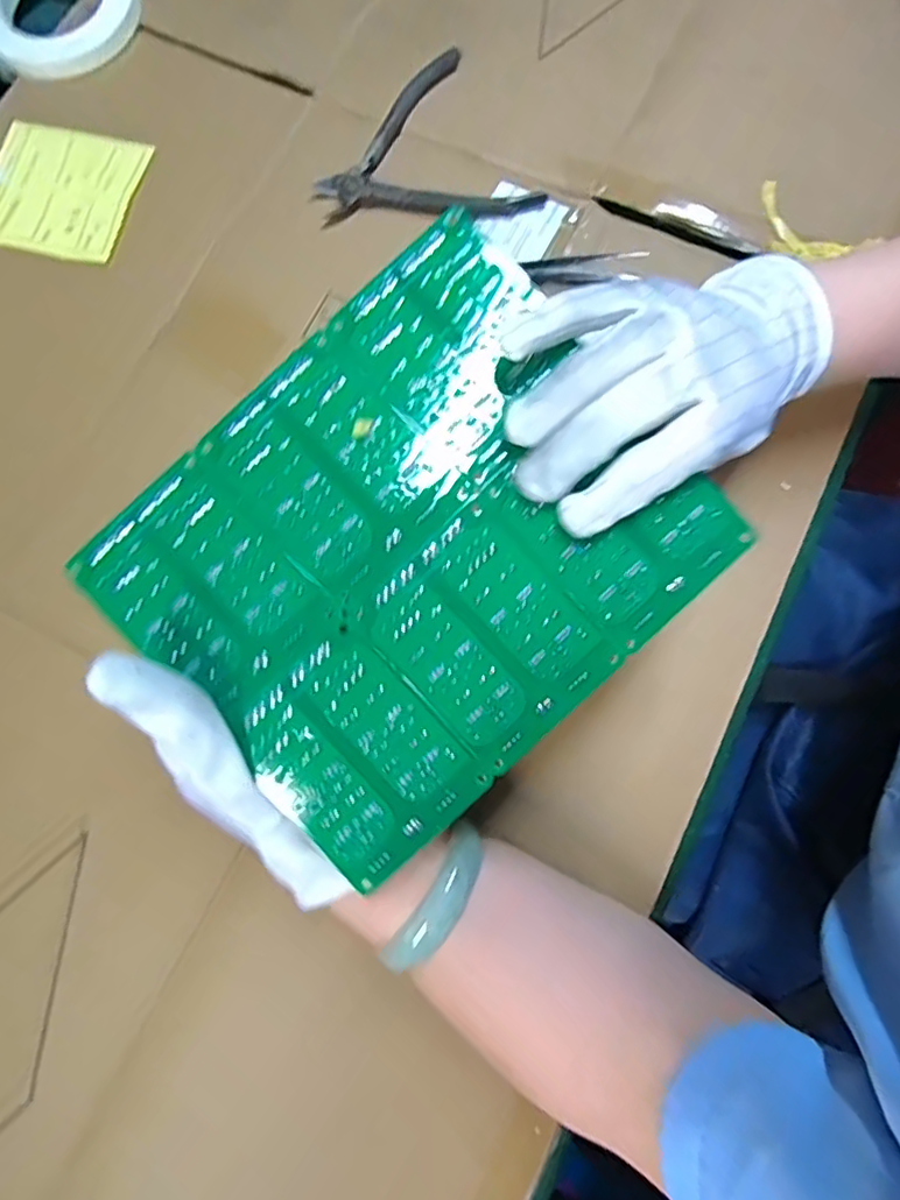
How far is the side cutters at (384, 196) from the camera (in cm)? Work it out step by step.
Endpoints: (313, 188), (548, 199)
Physical size: about 15.5 cm
Size in the image = sqrt((548 - 313)^2 + (199 - 188)^2) = 235 px
Focal length: about 660 px
Distance = focal length * physical size / size in the image = 660 * 15.5 / 235 = 43.5 cm
